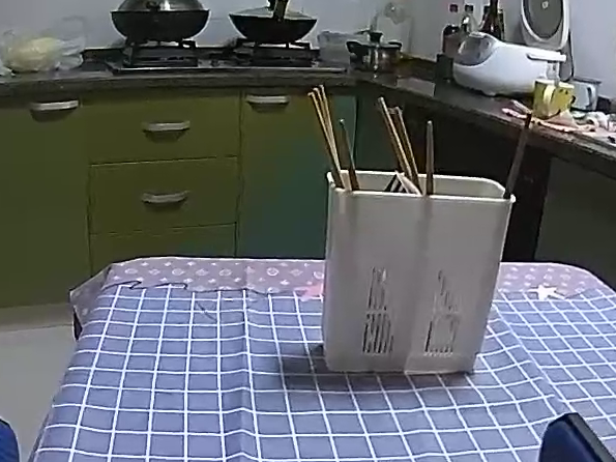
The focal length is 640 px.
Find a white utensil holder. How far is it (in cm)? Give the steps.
Pixel: (412, 265)
Edge pixels: (325, 269), (496, 280)
Size in the image = √((496 - 325)² + (280 - 269)²) = 171 px
Physical size ≈ 14.1 cm
Distance from the camera = focal length · physical size / size in the image = 640 · 14.1 / 171 = 52.8 cm
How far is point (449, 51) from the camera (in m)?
2.094
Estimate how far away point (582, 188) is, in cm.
118.8
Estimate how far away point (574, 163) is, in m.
1.199
